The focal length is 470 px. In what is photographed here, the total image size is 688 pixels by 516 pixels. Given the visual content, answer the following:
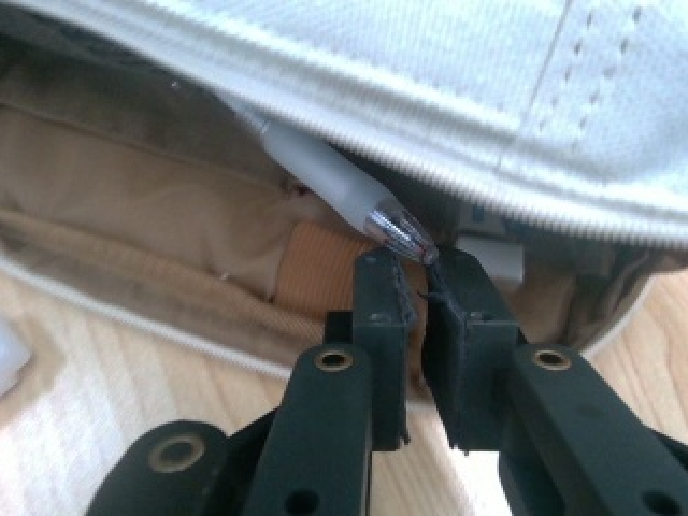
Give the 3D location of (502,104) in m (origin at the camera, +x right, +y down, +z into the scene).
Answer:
(0.022, -0.022, 0.065)

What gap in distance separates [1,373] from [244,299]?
64 millimetres

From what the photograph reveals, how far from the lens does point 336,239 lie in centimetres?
12.6

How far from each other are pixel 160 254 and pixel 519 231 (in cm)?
10.1

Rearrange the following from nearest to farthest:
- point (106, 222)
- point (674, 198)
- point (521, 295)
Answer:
point (674, 198) < point (521, 295) < point (106, 222)

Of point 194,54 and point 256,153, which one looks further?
point 256,153

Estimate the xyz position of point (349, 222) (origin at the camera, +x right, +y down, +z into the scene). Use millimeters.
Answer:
(2, -9, 119)

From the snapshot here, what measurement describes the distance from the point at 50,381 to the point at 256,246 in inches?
2.63

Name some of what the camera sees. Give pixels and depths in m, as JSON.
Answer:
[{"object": "frosted pen", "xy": [336, 183], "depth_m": 0.110}]

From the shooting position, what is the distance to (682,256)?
108 mm

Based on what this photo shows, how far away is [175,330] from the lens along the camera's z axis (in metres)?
0.14

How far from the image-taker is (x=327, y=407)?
0.173ft

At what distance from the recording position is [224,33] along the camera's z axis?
0.249ft

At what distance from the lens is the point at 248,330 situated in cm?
13.0

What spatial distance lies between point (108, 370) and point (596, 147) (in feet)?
0.43

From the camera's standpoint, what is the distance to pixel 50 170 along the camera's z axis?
15.2 centimetres

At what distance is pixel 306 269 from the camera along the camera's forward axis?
126 mm

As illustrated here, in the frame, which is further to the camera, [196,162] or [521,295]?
[196,162]
